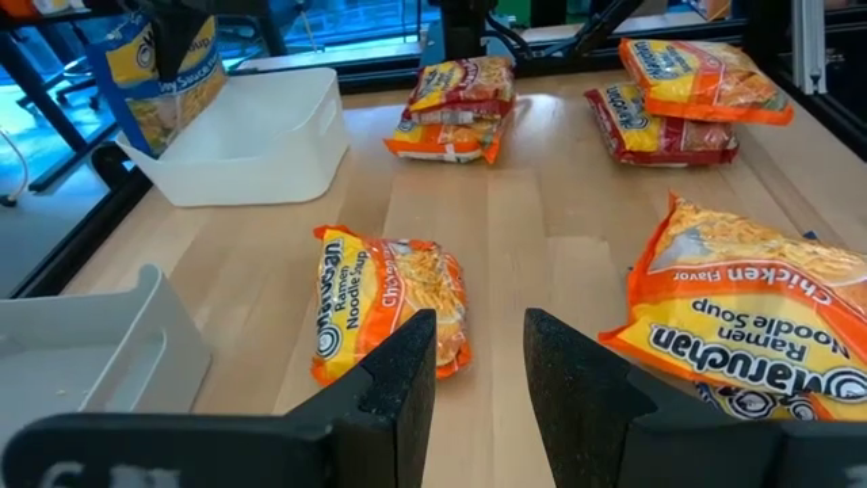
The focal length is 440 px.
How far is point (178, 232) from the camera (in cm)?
42.9
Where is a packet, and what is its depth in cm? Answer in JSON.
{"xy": [386, 277], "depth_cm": 29.5}
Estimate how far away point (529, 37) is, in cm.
65.2
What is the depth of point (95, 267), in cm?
40.5
